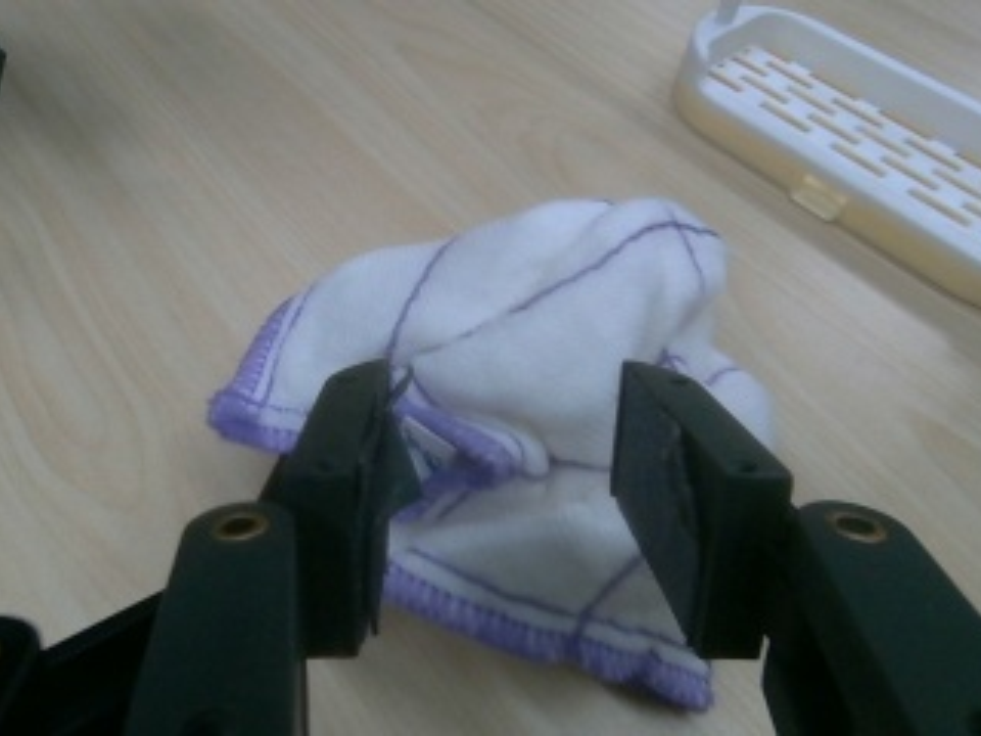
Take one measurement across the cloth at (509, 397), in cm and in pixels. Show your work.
Actual span: about 8.5 cm
Edge pixels: (439, 619), (572, 201)
Apparent span = sqrt((572 - 439)^2 + (619 - 201)^2) = 439 px
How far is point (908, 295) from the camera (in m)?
0.22
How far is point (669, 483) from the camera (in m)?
0.08
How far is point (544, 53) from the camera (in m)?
0.29
